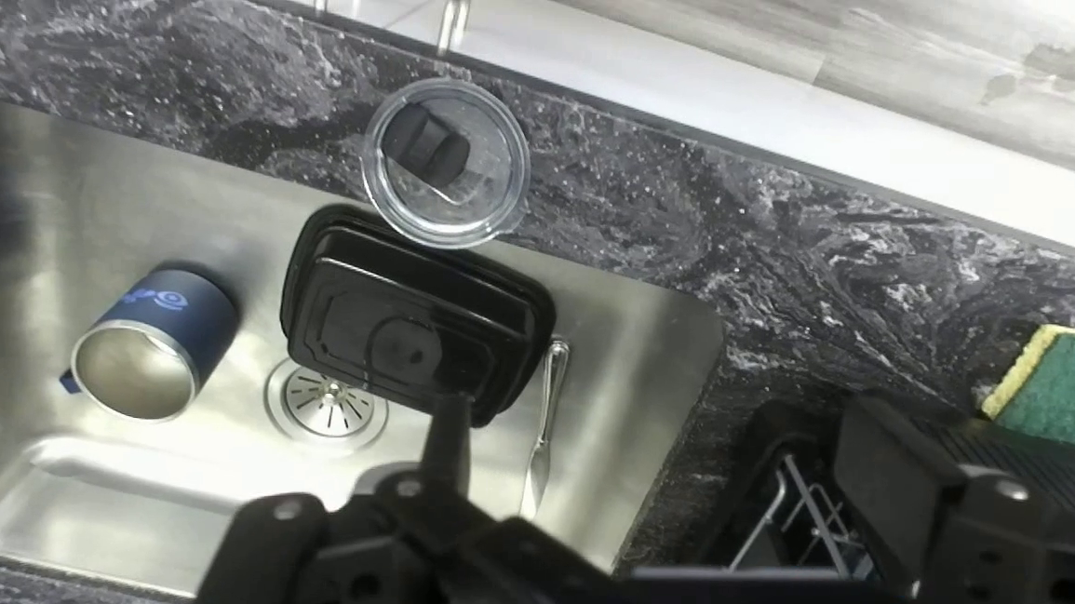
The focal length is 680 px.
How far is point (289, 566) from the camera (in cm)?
9.4
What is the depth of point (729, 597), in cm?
9.2
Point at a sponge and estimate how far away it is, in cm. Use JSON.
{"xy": [1064, 387], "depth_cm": 45.3}
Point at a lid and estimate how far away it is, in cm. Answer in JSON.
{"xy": [445, 165], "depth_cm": 37.8}
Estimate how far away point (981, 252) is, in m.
0.406
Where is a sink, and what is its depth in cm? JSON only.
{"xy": [626, 354], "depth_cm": 61.2}
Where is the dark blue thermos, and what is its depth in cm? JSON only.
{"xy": [166, 340], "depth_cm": 51.1}
